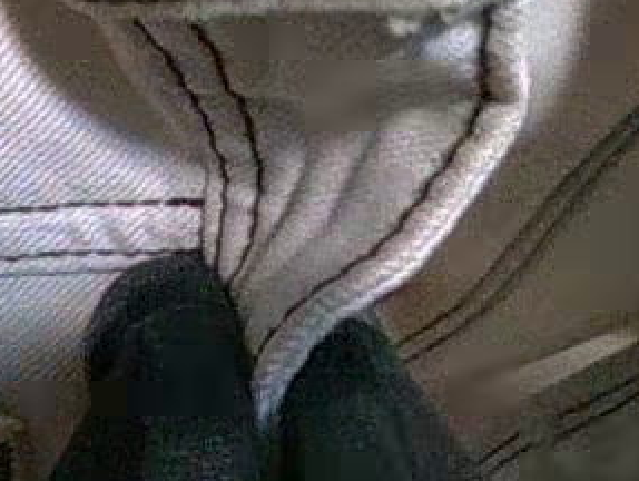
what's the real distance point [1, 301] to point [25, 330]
0.4cm

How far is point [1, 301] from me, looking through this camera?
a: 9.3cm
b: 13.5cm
a: 9.3cm

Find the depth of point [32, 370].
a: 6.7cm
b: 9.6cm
b: 9.6cm

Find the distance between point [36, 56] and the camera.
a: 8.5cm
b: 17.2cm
a: 8.5cm

